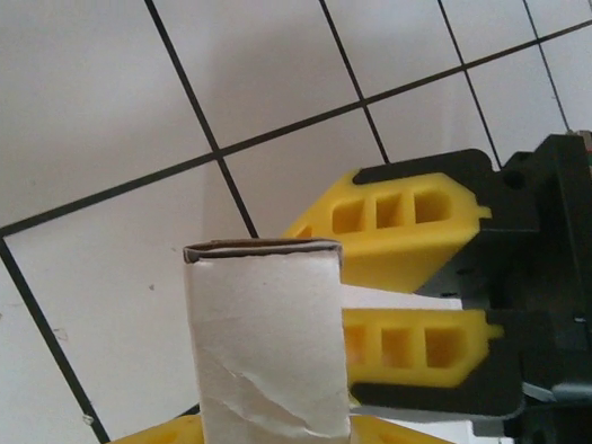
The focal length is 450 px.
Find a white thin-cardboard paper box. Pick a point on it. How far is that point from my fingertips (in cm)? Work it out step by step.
Where the fingertips would meet: pixel (276, 435), depth ≈ 9.4 cm
White thin-cardboard paper box: pixel (263, 298), depth ≈ 7.6 cm
Ahead = object depth − fingertip depth = 7.6 − 9.4 = -1.8 cm
Right of the fingertips ≈ -0.2 cm
Down from the fingertips ≈ -3.0 cm
Straight-line distance = √(ahead² + right² + down²) = √((-1.8)² + (-0.2)² + (-3.0)²) = 3.5 cm
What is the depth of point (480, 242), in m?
0.123
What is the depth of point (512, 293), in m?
0.137
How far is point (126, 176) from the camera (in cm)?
19.1
